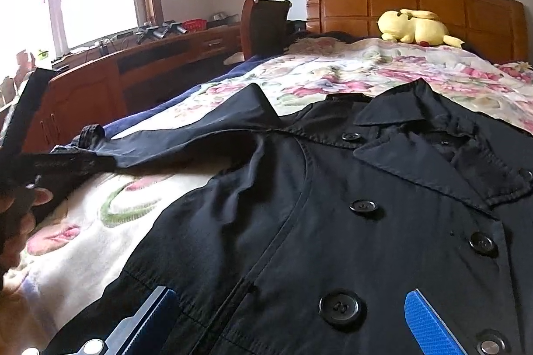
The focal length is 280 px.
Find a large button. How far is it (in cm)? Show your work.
Pixel: (343, 307)
Edge pixels: (319, 310), (364, 310)
Size in pixels = 364 − 319 = 45 px
Physical size ≈ 2.2 cm
Distance = focal length × physical size / size in pixels = 280 × 2.2 / 45 = 13.7 cm
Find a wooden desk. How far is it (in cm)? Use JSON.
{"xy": [141, 64], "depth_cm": 107.0}
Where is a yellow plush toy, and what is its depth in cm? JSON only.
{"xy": [418, 27], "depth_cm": 114.3}
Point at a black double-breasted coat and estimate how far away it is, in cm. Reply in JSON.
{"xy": [381, 230], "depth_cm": 18.3}
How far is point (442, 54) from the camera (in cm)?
105.6
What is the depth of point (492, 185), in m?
0.216
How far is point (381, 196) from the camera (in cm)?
21.9
